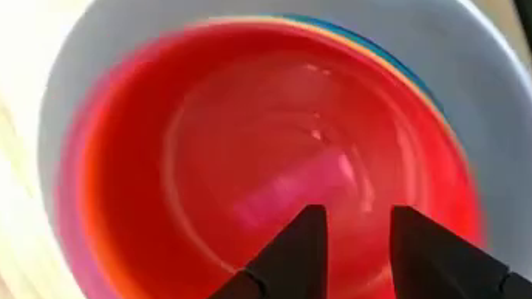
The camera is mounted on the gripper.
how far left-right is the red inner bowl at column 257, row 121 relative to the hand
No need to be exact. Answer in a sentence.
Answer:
I'd say 29 millimetres left.
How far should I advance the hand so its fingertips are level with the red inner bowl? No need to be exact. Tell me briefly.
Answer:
69 millimetres or so.
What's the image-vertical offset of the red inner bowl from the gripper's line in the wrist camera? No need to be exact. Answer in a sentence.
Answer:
Shift 5 millimetres up to line up.
